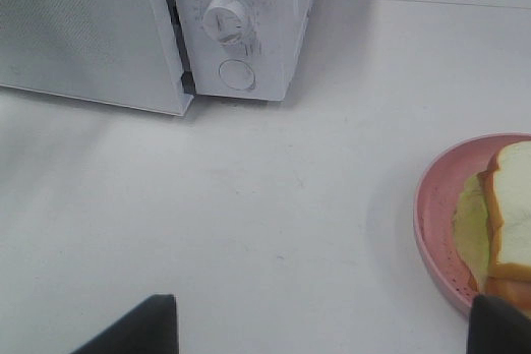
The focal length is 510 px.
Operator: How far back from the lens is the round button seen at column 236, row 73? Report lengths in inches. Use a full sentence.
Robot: The round button seen at column 236, row 73 is at a depth of 19.7in.
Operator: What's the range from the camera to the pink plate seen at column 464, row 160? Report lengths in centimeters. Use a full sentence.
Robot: Measured from the camera, the pink plate seen at column 464, row 160 is 46.6cm away.
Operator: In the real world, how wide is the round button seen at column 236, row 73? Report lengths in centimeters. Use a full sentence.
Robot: The estimated width of the round button seen at column 236, row 73 is 3.6cm.
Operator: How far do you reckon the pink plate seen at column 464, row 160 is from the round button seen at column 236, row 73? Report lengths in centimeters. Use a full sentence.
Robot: The vector from the pink plate seen at column 464, row 160 to the round button seen at column 236, row 73 has a length of 23.5cm.
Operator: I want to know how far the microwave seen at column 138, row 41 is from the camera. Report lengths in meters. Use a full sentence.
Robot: Relative to the camera, the microwave seen at column 138, row 41 sits at a depth of 0.482m.
